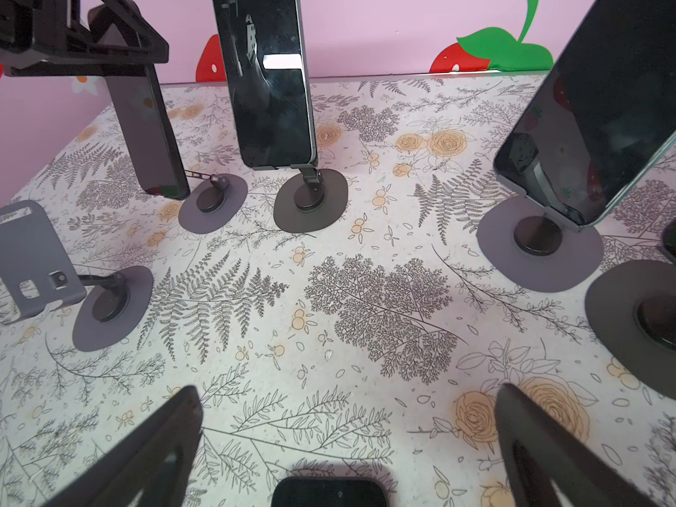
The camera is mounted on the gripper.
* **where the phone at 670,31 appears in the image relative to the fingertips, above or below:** Above
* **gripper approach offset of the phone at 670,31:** 10 cm
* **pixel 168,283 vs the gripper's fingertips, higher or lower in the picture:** Higher
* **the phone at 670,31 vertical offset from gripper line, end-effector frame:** Up by 10 cm
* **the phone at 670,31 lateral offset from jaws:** Right by 16 cm
